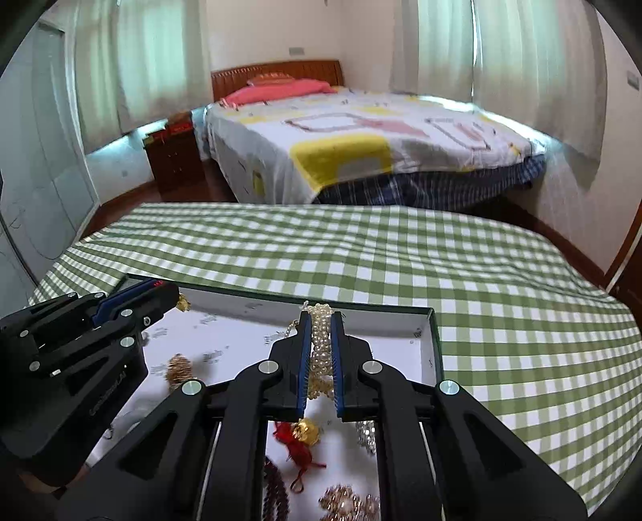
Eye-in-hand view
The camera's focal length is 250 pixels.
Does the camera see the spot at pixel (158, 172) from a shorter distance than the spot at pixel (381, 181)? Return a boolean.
False
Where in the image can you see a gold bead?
(300, 435)
